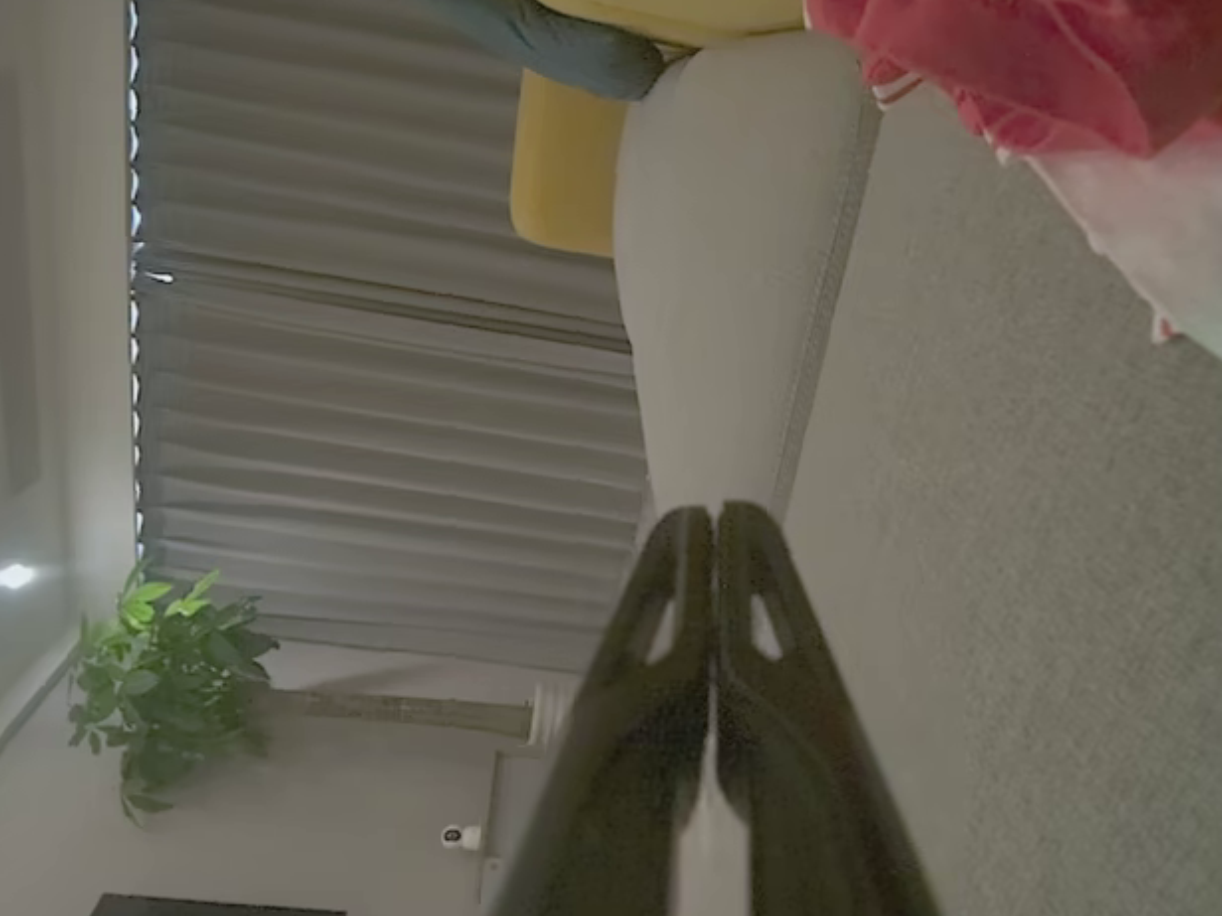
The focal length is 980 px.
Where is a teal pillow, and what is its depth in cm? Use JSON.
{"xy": [601, 58], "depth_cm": 179.2}
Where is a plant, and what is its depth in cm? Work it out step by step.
Location: (169, 670)
Edge pixels: (155, 812), (183, 595)
Size in the image = √((183 − 155)² + (812 − 595)²) = 219 px
Physical size ≈ 75.0 cm
Depth = focal length × physical size / size in the image = 980 × 75.0 / 219 = 335.6 cm
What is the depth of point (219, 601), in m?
3.623
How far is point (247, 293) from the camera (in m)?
3.797
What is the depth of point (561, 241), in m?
3.010
